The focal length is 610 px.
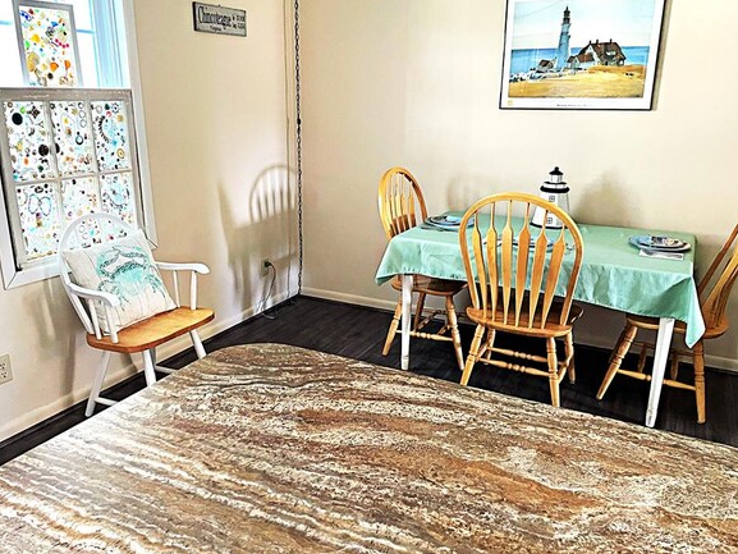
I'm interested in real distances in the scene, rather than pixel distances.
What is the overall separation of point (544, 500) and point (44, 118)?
2402 millimetres

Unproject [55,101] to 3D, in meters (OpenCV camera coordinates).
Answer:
(-1.29, -0.72, 2.52)

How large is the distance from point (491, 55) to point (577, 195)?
2.99ft

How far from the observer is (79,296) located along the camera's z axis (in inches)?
96.8

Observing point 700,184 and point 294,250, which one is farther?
point 294,250

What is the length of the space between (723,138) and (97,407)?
3230mm

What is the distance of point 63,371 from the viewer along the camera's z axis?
2688 mm

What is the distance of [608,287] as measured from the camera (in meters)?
2.55

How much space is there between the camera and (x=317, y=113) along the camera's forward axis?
158 inches

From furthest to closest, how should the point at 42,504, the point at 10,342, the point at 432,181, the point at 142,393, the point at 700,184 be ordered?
1. the point at 432,181
2. the point at 700,184
3. the point at 10,342
4. the point at 142,393
5. the point at 42,504

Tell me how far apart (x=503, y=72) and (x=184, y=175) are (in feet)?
6.00

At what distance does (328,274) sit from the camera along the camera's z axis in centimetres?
428

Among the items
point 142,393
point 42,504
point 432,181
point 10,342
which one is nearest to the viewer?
point 42,504

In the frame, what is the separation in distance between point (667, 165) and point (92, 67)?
9.22ft

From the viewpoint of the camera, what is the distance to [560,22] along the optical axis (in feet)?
10.6

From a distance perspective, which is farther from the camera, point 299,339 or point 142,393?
point 299,339

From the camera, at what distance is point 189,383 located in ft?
4.56

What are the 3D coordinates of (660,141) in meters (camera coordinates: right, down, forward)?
(1.49, -0.69, 3.16)

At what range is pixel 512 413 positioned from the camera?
49.9 inches

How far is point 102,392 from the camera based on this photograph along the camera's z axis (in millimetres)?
2876

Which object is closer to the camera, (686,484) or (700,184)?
(686,484)

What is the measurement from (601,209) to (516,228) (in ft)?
1.83

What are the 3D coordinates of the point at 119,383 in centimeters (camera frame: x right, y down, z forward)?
(-121, 52, 297)
